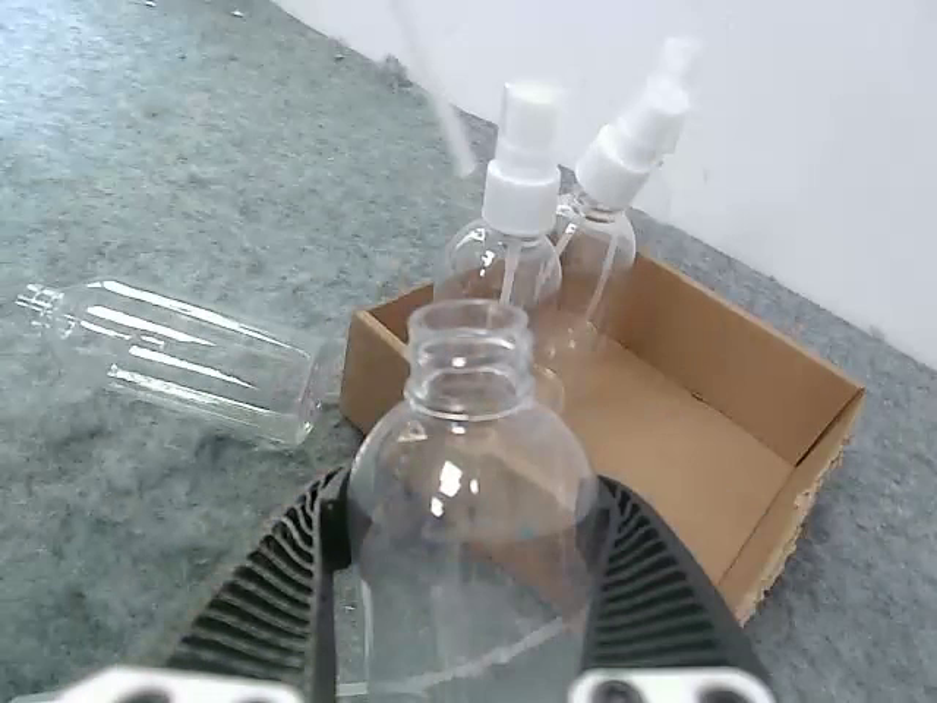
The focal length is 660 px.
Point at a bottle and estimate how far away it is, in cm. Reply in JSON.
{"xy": [473, 486], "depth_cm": 10.5}
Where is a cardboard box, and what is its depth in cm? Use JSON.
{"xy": [704, 410], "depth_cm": 34.5}
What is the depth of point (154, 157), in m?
0.406
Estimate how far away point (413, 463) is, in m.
0.107
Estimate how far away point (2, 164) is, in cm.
36.4
